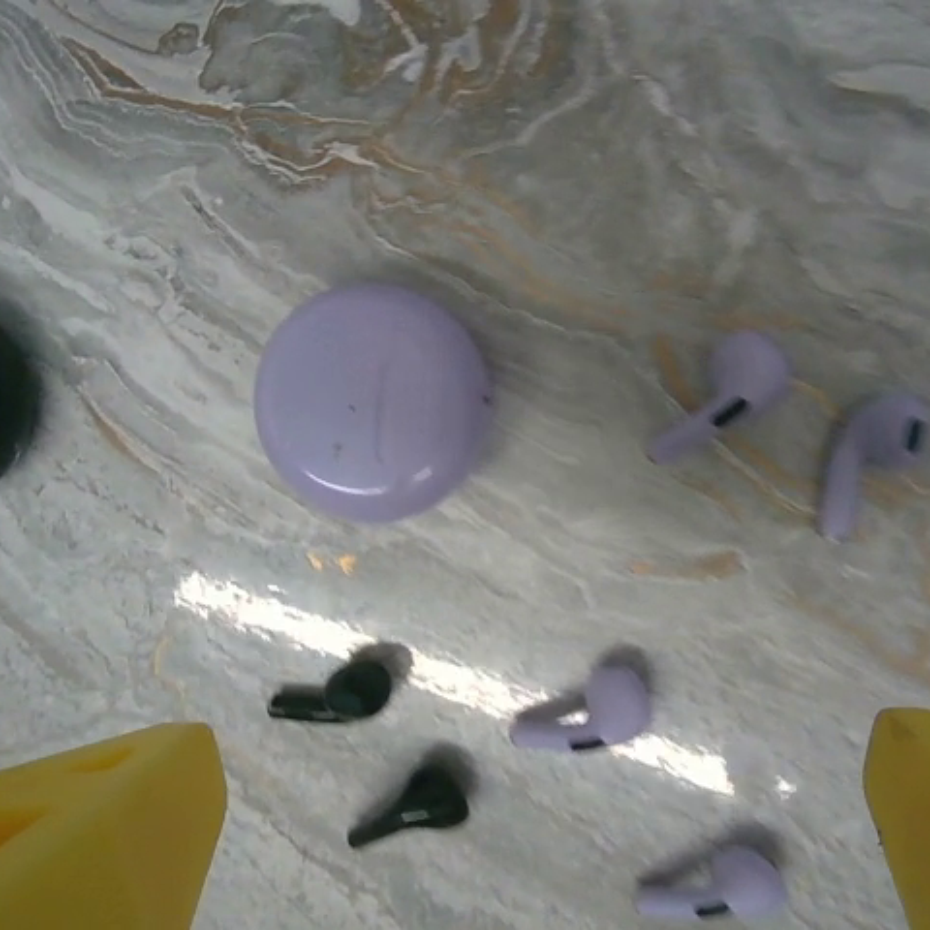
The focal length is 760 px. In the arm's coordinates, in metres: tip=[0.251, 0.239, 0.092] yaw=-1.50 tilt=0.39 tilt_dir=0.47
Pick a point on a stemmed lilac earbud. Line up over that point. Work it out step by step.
Stemmed lilac earbud: at (617, 696)
Where the gripper would land: (595, 595)
Error right in the image ~ 0.005 m
Error up in the image ~ -0.020 m
Image right, in the arm's axes = (cos(yaw), sin(yaw)) = (cos(-1.50), sin(-1.50)) = (0.071, -0.997)
Image up, in the arm's axes = (-sin(yaw), cos(yaw)) = (0.997, 0.071)
Move = error right * image right + error up * image up = 0.005 * (0.071, -0.997) + (-0.020) * (0.997, 0.071) = (-0.020, -0.006) m
Goal = tip + move = (0.251, 0.239) + (-0.020, -0.006) = (0.231, 0.233) m
Length of the move = sqrt((-0.020)**2 + (-0.006)**2) = 0.021 m
Lined up before the move (within 0.02 m)? 0.021 >= 0.02, so no
